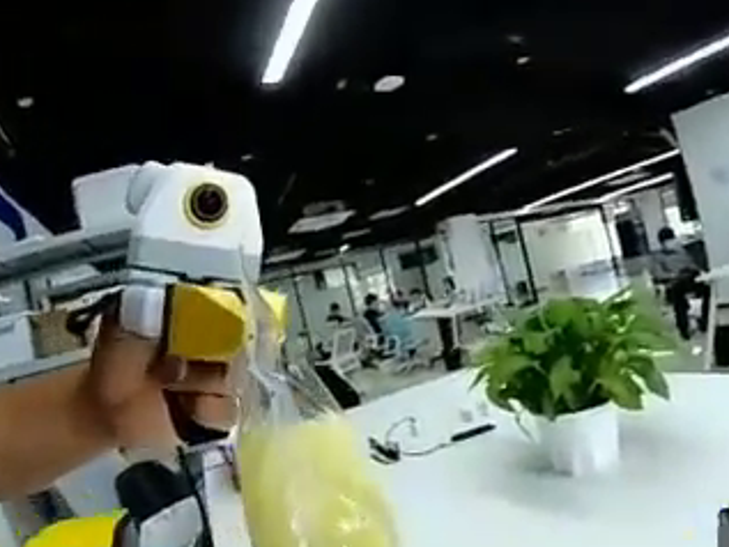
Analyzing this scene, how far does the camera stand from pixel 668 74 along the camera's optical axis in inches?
129.35

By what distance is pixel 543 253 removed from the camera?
213.04 inches

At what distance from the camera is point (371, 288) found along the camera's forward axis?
5789mm

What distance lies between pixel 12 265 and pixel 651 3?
4.127 metres

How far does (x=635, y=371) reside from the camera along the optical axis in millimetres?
700

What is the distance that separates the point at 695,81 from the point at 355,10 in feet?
11.815

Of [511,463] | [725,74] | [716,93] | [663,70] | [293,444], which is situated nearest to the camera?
[293,444]

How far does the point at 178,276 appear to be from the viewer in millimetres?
250

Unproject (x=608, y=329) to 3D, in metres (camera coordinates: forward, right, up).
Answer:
(0.702, 0.388, -0.087)

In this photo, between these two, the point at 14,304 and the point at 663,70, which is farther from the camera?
the point at 663,70

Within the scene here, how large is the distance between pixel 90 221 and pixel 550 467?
2317 millimetres

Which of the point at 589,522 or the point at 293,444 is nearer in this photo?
the point at 293,444

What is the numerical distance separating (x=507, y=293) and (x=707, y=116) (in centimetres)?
311.4

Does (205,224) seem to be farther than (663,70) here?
No

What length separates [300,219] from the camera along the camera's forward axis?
5.555 metres

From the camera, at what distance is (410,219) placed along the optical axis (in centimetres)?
585.5

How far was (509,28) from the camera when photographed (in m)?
2.832

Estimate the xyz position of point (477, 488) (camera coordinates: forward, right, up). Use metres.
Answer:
(0.832, 0.206, -0.406)

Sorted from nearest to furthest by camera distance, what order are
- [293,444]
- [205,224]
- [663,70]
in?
1. [293,444]
2. [205,224]
3. [663,70]

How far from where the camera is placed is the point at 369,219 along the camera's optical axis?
5831 millimetres

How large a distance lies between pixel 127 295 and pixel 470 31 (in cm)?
318.4

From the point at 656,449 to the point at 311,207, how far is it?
516.1 centimetres

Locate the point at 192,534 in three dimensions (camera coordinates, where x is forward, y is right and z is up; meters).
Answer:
(1.224, -0.537, -0.753)
